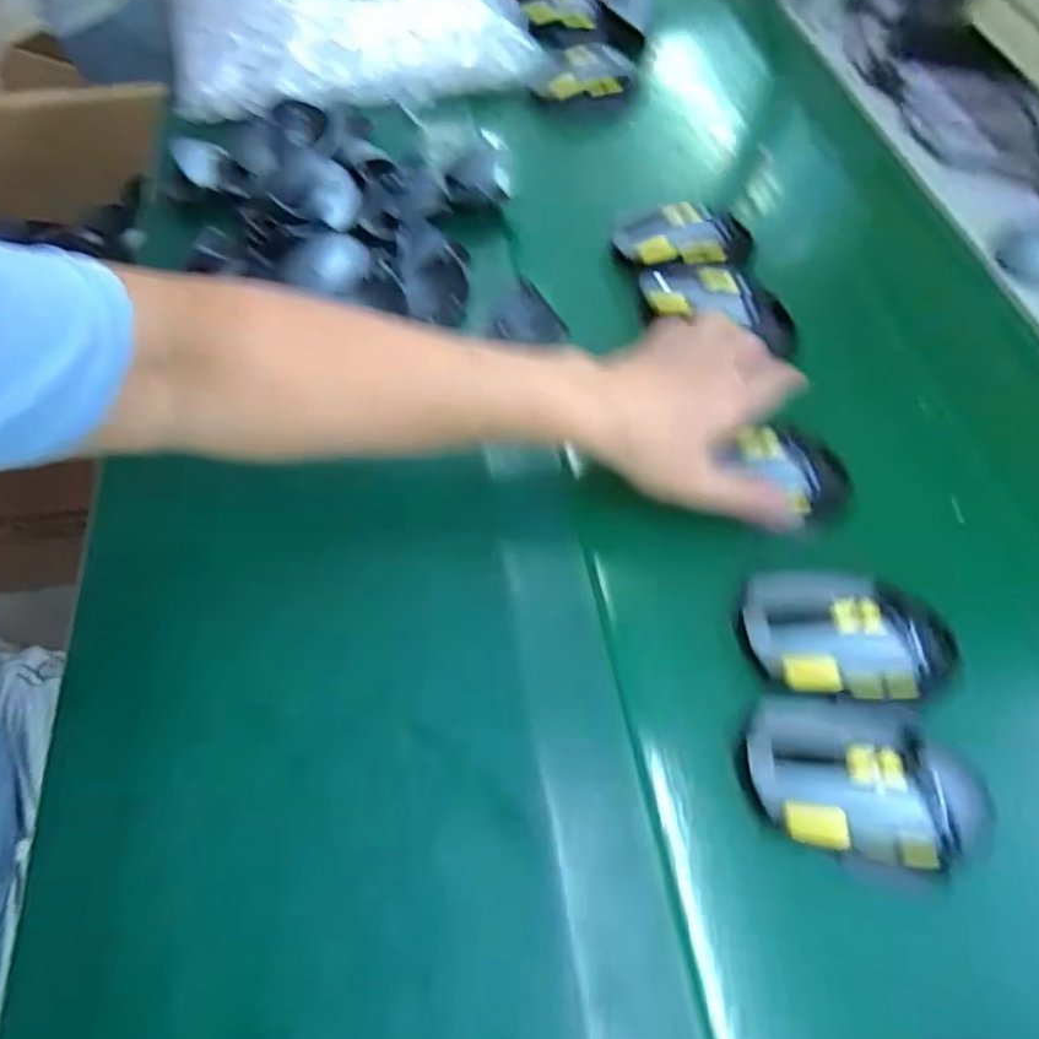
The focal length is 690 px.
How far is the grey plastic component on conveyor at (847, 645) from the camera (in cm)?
37.1
